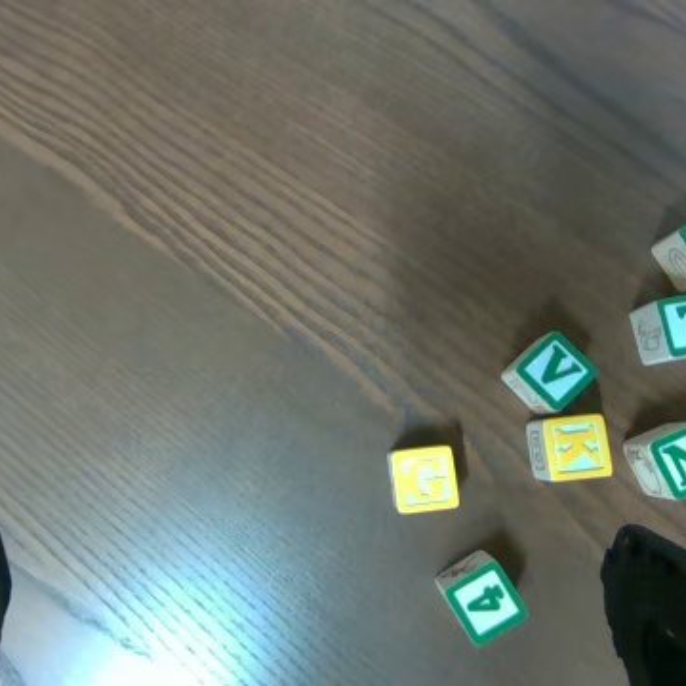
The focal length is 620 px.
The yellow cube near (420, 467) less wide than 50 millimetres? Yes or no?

Yes

